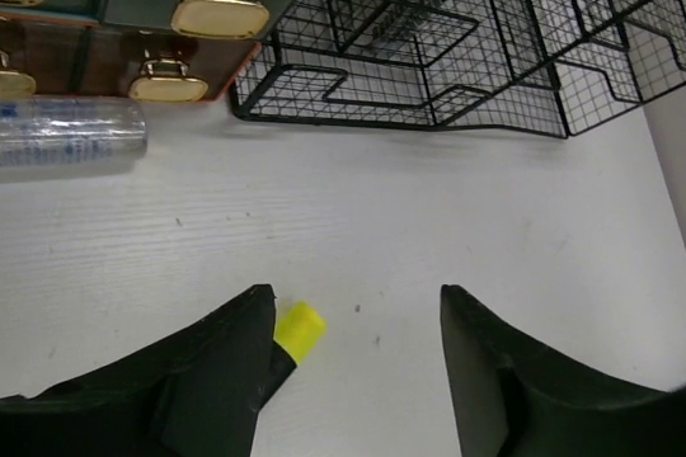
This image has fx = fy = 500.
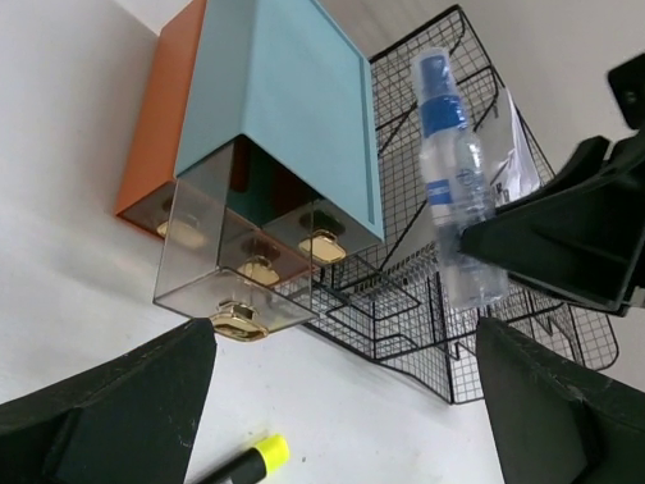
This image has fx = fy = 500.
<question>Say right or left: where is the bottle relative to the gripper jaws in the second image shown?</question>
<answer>right</answer>
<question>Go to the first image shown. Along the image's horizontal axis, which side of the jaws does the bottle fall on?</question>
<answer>left</answer>
